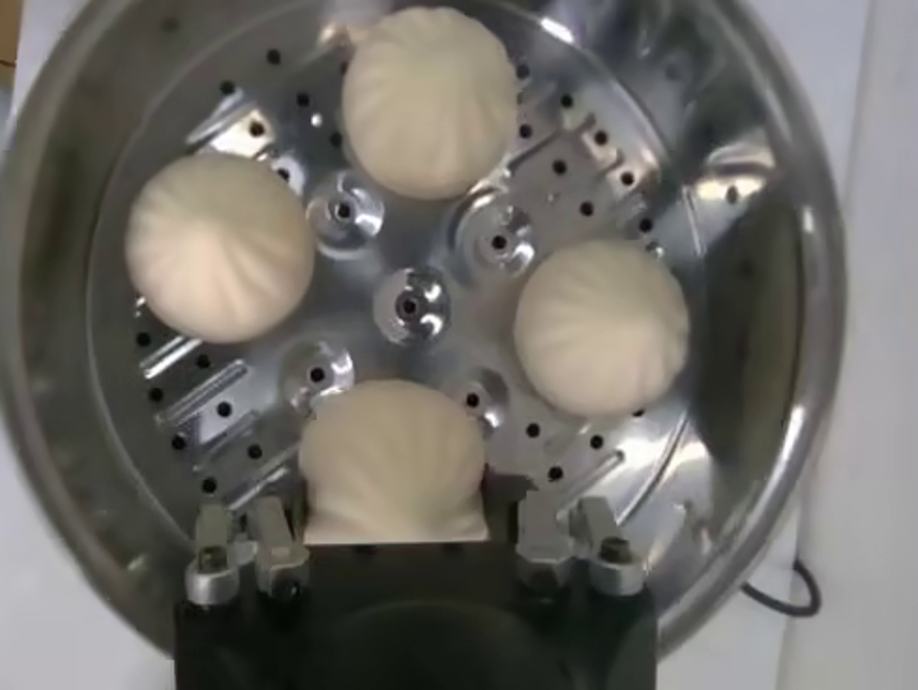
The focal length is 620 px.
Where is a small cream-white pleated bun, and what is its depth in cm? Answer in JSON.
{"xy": [220, 235], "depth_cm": 22.9}
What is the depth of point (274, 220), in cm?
23.9
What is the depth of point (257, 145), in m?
0.276
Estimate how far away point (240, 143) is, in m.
0.276
